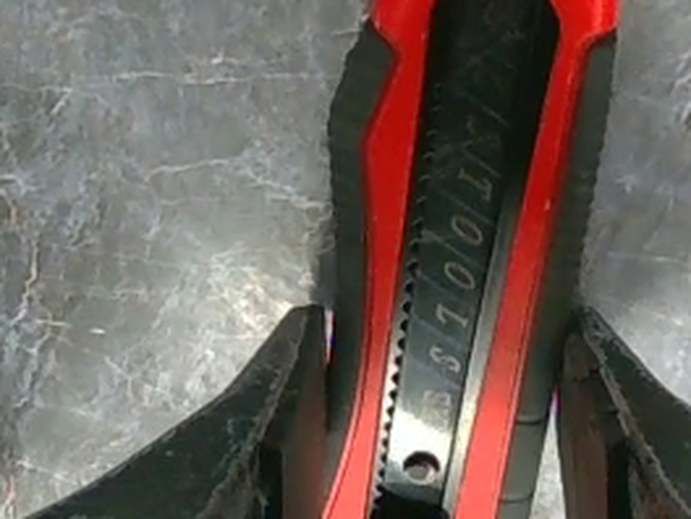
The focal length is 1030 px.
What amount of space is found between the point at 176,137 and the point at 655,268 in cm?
7.0

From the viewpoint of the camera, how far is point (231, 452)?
0.10 meters

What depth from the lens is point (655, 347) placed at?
149 mm

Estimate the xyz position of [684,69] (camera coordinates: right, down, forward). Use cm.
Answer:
(4.3, -2.4, 12.4)

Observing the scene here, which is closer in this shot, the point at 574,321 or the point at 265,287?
the point at 574,321

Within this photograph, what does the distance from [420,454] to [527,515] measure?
0.02 meters

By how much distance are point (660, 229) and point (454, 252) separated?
0.03 metres

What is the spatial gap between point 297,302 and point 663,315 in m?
0.06

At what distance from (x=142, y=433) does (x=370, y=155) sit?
0.08 meters

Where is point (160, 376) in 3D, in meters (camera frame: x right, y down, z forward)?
(-0.030, 0.019, 0.174)

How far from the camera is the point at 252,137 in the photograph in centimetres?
14.4

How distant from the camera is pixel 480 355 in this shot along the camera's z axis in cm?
13.4

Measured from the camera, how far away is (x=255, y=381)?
0.381 feet

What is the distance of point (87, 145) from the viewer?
15.1 centimetres

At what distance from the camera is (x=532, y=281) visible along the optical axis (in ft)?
0.42

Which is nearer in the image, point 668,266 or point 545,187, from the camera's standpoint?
point 545,187

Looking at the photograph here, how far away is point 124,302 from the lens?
16.6 centimetres

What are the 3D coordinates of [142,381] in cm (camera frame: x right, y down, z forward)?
(-3.3, 2.0, 17.5)

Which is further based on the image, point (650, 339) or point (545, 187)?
point (650, 339)

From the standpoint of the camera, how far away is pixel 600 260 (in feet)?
0.47

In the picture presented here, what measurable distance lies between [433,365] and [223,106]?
0.04 metres
